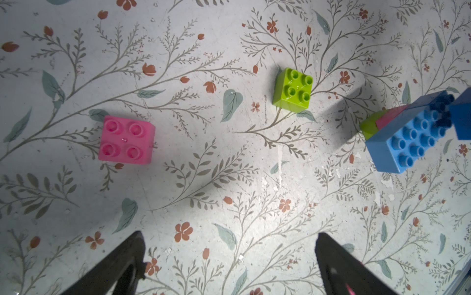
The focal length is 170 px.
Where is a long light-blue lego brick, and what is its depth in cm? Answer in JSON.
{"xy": [401, 142], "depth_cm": 14.3}
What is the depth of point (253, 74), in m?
0.175
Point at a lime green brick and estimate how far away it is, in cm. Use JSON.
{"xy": [292, 96], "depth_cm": 15.8}
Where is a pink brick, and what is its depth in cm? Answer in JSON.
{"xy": [126, 143], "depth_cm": 12.5}
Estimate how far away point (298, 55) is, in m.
0.190
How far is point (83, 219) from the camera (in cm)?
13.2
